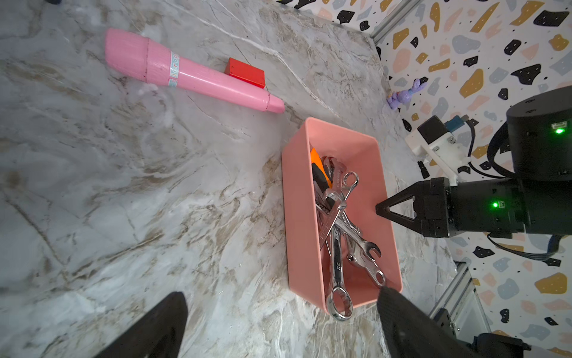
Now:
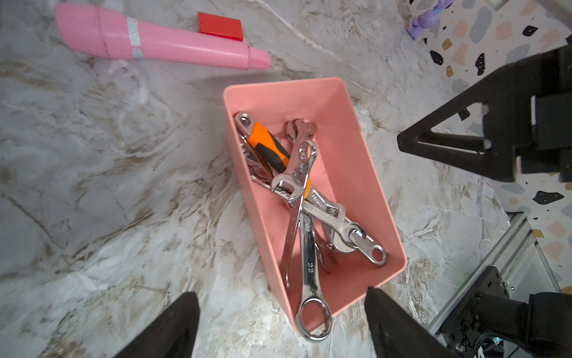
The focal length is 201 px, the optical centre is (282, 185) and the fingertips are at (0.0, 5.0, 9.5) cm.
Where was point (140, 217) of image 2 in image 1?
[150, 238]
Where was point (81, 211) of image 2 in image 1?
[90, 226]
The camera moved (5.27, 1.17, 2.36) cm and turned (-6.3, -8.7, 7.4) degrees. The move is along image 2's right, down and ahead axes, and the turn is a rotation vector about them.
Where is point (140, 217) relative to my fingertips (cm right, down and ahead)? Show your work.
Match in image 1: (150, 238)
Lens distortion: small
With the camera's turn undone = (150, 238) rotated by (6.3, 8.7, -7.4) degrees = (198, 225)
Disparity in x = 198 - 140 = 58 px
Pixels from centre = 198 - 282 = -84 px
Depth = (focal length * move right - pixels from centre * move ahead) / disparity = (201 * 5.27 - (-84) * 2.36) / 58 = (1059.27 - (-198.24)) / 58 = 1257.51 / 58 = 21.7 cm
Right of the camera ≈ -15.4 cm
Down from the camera ≈ 3.2 cm
Offset = (right, down, depth) - fingertips = (-15.4, 3.2, 21.7) - (0.0, 5.0, 9.5) = (-15.4, -1.8, 12.2) cm
Between the fingers? no
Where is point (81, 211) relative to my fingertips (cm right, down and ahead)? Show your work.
Match in image 1: (90, 226)
Lens distortion: small
With the camera's turn undone = (90, 226) rotated by (6.3, 8.7, -7.4) degrees = (149, 219)
Disparity in x = 149 - 81 = 68 px
Pixels from centre = 149 - 282 = -133 px
Depth = (focal length * move right - pixels from centre * move ahead) / disparity = (201 * 5.27 - (-133) * 2.36) / 68 = (1059.27 - (-313.88)) / 68 = 1373.15 / 68 = 20.2 cm
Right of the camera ≈ -20.3 cm
Down from the camera ≈ 2.3 cm
Offset = (right, down, depth) - fingertips = (-20.3, 2.3, 20.2) - (0.0, 5.0, 9.5) = (-20.3, -2.7, 10.7) cm
Between the fingers? no
